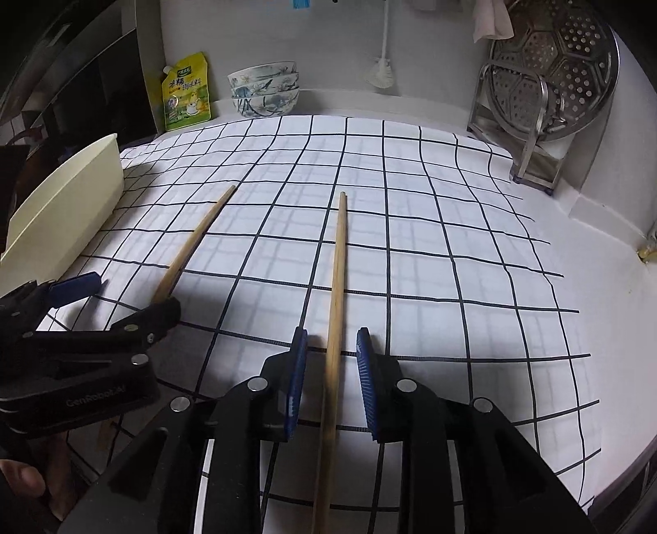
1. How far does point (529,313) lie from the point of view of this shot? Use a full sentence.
The range from the camera to point (529,313) is 135 millimetres.
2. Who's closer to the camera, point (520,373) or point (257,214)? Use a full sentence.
Comparing point (520,373) and point (257,214), the smaller distance from the camera belongs to point (520,373).
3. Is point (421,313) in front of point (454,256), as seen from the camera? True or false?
true
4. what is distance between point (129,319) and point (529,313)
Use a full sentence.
From point (129,319) to point (529,313) it is 239 millimetres.
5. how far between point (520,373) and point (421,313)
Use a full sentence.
Measured in 3D, the distance from point (520,373) to point (421,313) is 76 millimetres.
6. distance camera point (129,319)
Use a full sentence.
The distance from the camera to point (129,319) is 91 millimetres.
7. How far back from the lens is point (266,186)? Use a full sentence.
From where the picture was taken, point (266,186) is about 223 millimetres away.
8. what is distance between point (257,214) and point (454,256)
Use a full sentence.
A string stretched from point (257,214) to point (454,256) would measure 156 millimetres.
